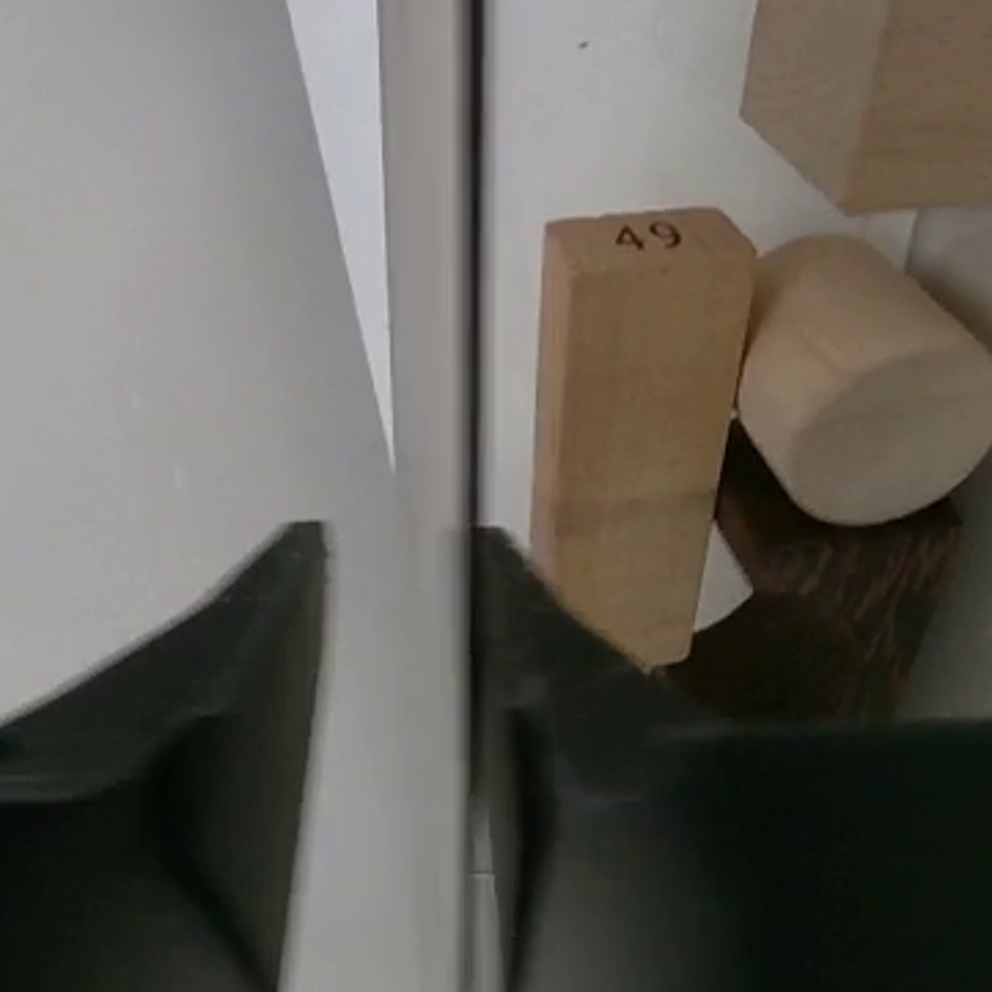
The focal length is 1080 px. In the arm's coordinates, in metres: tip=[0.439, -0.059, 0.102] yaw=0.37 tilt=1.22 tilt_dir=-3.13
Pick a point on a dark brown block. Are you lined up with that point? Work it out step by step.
Dark brown block: pixel (836, 608)
Going straight down, the gripper lands at: (853, 426)
Gap right in the image ≈ 0.026 m
Gap up in the image ≈ -0.010 m
Image right, in the arm's axes = (cos(yaw), sin(yaw)) = (cos(0.37), sin(0.37)) = (0.932, 0.362)
Image up, in the arm's axes = (-sin(yaw), cos(yaw)) = (-0.362, 0.932)
Move = gap right · image right + gap up · image up = 0.026 · (0.932, 0.362) + (-0.010) · (-0.362, 0.932) = (0.028, 0.000) m
Goal = tip + move = (0.439, -0.059) + (0.028, 0.000) = (0.467, -0.059) m
Distance to move = √(0.028² + 0.000²) = 0.028 m
Lined up (within 0.02 m)? 0.028 ≥ 0.02, so no
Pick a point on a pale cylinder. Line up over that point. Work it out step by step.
Pale cylinder: pixel (877, 377)
Going straight down, the gripper lands at: (853, 426)
Gap right in the image ≈ 0.029 m
Gap up in the image ≈ 0.030 m
Image right, in the arm's axes = (cos(yaw), sin(yaw)) = (cos(0.37), sin(0.37)) = (0.932, 0.362)
Image up, in the arm's axes = (-sin(yaw), cos(yaw)) = (-0.362, 0.932)
Move = gap right · image right + gap up · image up = 0.029 · (0.932, 0.362) + 0.030 · (-0.362, 0.932) = (0.016, 0.038) m
Goal = tip + move = (0.439, -0.059) + (0.016, 0.038) = (0.455, -0.021) m
Distance to move = √(0.016² + 0.038²) = 0.041 m
Lined up before the move (within 0.02 m)? 0.041 ≥ 0.02, so no
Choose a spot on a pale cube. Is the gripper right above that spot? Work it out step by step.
Pale cube: pixel (960, 26)
Going straight down, the gripper lands at: (853, 426)
Gap right in the image ≈ 0.028 m
Gap up in the image ≈ 0.070 m
Image right, in the arm's axes = (cos(yaw), sin(yaw)) = (cos(0.37), sin(0.37)) = (0.932, 0.362)
Image up, in the arm's axes = (-sin(yaw), cos(yaw)) = (-0.362, 0.932)
Move = gap right · image right + gap up · image up = 0.028 · (0.932, 0.362) + 0.070 · (-0.362, 0.932) = (0.001, 0.075) m
Goal = tip + move = (0.439, -0.059) + (0.001, 0.075) = (0.440, 0.016) m
Distance to move = √(0.001² + 0.075²) = 0.075 m
Lined up (within 0.02 m)? 0.075 ≥ 0.02, so no
